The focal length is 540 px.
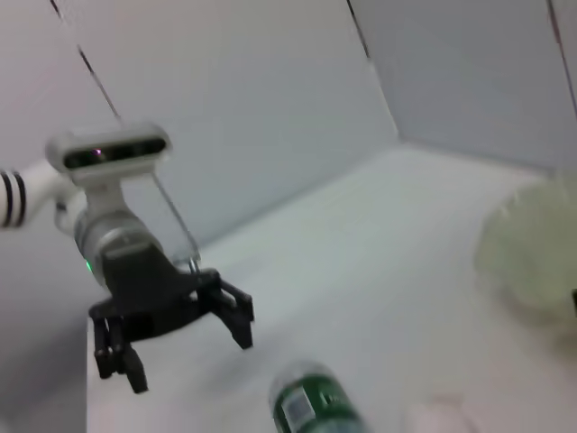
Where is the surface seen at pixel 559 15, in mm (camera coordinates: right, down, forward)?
(253, -193, 526)

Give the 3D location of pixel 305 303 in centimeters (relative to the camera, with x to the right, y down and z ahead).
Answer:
(1.2, 9.8, 62.5)

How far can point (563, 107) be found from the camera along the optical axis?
0.581m

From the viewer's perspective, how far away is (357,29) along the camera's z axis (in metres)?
0.886

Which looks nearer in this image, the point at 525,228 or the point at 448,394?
the point at 448,394

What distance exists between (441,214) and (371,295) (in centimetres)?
16.6

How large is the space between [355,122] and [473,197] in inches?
11.80

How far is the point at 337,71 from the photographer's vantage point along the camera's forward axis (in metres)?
0.893

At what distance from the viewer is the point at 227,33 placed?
0.821m

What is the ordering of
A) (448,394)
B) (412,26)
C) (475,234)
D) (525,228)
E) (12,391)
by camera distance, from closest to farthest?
(448,394)
(525,228)
(475,234)
(412,26)
(12,391)

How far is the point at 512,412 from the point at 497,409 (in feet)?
0.036

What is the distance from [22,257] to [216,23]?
17.50 inches

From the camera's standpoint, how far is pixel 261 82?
0.856m

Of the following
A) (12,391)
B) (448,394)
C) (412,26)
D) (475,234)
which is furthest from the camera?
(12,391)

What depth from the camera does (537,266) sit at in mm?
500

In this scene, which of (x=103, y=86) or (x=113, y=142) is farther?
(x=103, y=86)

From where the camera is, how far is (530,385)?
40.1 centimetres

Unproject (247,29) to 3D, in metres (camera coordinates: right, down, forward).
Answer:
(-0.071, -0.284, 0.828)

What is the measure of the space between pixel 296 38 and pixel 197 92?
0.177 metres

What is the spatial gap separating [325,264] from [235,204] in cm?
26.4

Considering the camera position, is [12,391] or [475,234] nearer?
[475,234]

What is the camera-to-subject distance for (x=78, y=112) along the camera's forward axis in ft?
2.562

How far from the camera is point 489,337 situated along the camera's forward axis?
1.508 feet
